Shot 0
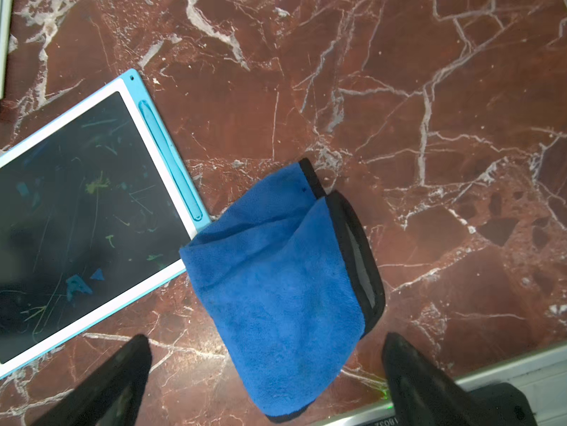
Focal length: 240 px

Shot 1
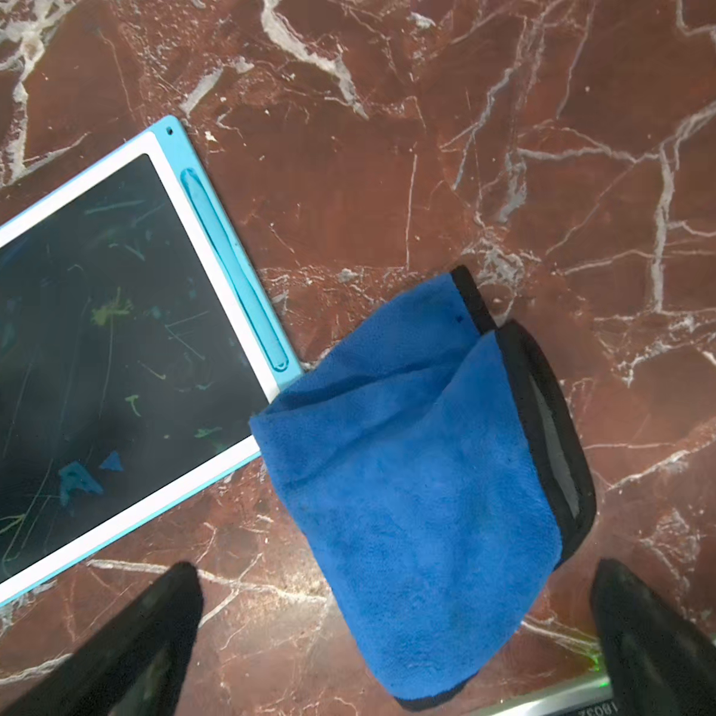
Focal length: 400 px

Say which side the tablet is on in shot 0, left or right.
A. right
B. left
B
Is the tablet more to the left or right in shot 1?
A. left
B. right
A
